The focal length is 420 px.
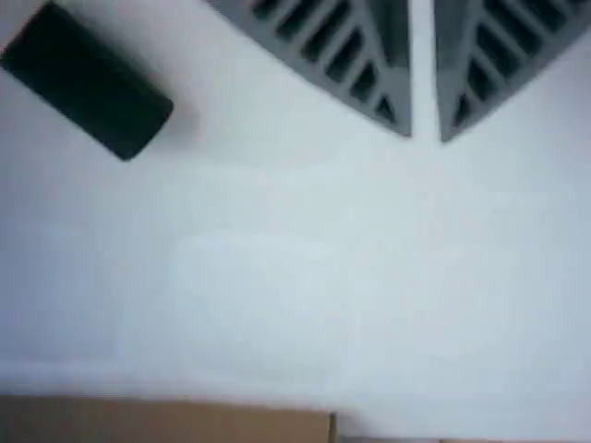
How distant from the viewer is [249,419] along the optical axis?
6.58 inches

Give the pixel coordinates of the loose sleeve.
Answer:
(88, 83)

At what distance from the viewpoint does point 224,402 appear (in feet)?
0.56

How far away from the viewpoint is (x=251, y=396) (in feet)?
0.57

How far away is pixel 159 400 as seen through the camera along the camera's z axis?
171mm
